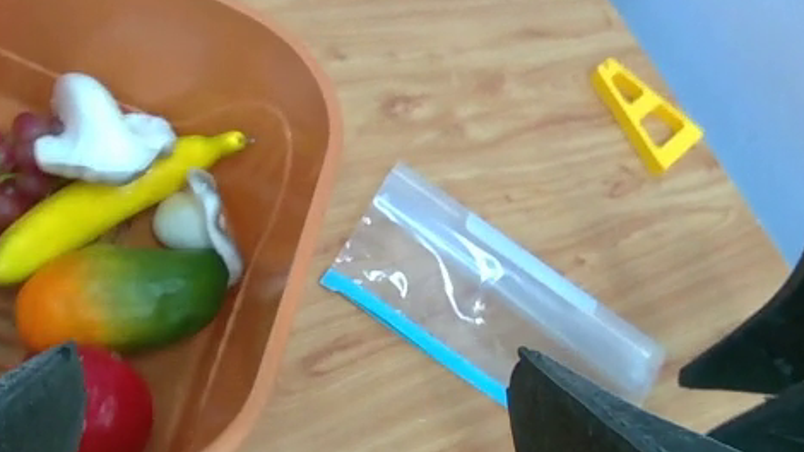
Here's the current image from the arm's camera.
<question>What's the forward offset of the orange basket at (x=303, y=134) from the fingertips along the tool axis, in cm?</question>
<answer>Roughly 23.6 centimeters.</answer>
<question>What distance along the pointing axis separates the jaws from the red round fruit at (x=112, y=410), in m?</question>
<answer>Roughly 0.090 meters.</answer>
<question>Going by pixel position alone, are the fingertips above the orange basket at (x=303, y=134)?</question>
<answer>No.</answer>
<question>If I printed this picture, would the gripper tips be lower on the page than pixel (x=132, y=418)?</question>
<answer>No.</answer>
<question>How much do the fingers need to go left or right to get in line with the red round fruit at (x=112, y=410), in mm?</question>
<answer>Left 89 millimeters.</answer>
